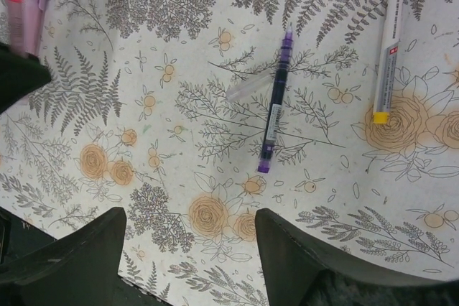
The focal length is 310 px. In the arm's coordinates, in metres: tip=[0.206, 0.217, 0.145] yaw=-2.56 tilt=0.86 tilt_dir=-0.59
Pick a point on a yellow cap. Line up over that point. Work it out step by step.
Yellow cap: at (380, 116)
Where the gripper would land: (258, 181)
Error right in the image ≈ 0.091 m
Error up in the image ≈ 0.053 m
Image right, in the arm's axes = (cos(yaw), sin(yaw)) = (cos(-2.56), sin(-2.56)) = (-0.836, -0.549)
Image up, in the arm's axes = (-sin(yaw), cos(yaw)) = (0.549, -0.836)
Move = error right × image right + error up × image up = 0.091 × (-0.836, -0.549) + 0.053 × (0.549, -0.836) = (-0.047, -0.094) m
Goal = tip + move = (0.206, 0.217) + (-0.047, -0.094) = (0.159, 0.123) m
Distance to move = √((-0.047)² + (-0.094)²) = 0.105 m
Lined up to begin with (within 0.02 m)? 0.105 ≥ 0.02, so no
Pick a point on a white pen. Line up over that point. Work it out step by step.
White pen: at (391, 37)
Where the gripper would land: (258, 181)
Error right in the image ≈ 0.096 m
Error up in the image ≈ 0.107 m
Image right, in the arm's axes = (cos(yaw), sin(yaw)) = (cos(-2.56), sin(-2.56)) = (-0.836, -0.549)
Image up, in the arm's axes = (-sin(yaw), cos(yaw)) = (0.549, -0.836)
Move = error right × image right + error up × image up = 0.096 × (-0.836, -0.549) + 0.107 × (0.549, -0.836) = (-0.022, -0.142) m
Goal = tip + move = (0.206, 0.217) + (-0.022, -0.142) = (0.184, 0.075) m
Distance to move = √((-0.022)² + (-0.142)²) = 0.144 m
Lined up to begin with (within 0.02 m)? 0.144 ≥ 0.02, so no
